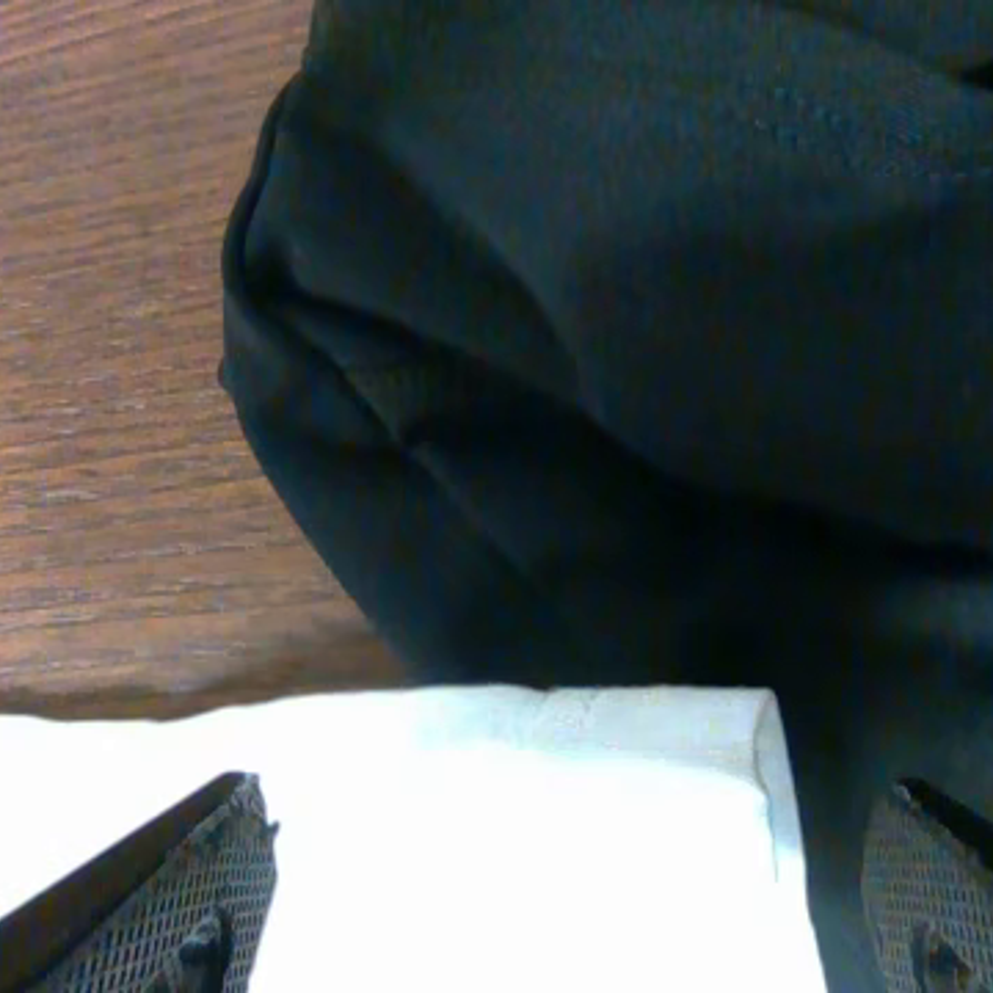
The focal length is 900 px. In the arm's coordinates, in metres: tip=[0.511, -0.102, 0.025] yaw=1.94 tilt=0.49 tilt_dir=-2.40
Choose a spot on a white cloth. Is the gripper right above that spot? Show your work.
White cloth: pixel (536, 839)
Where the gripper would land: (592, 778)
Gap right in the image ≈ -0.008 m
Gap up in the image ≈ -0.010 m
Image right, in the arm's axes = (cos(yaw), sin(yaw)) = (cos(1.94), sin(1.94)) = (-0.361, 0.933)
Image up, in the arm's axes = (-sin(yaw), cos(yaw)) = (-0.933, -0.361)
Move = gap right · image right + gap up · image up = -0.008 · (-0.361, 0.933) + (-0.010) · (-0.933, -0.361) = (0.012, -0.004) m
New position = tip + move = (0.511, -0.102) + (0.012, -0.004) = (0.523, -0.106) m
Length of the move = √(0.012² + (-0.004)²) = 0.013 m
Lined up (within 0.02 m)? 0.013 < 0.02, so yes
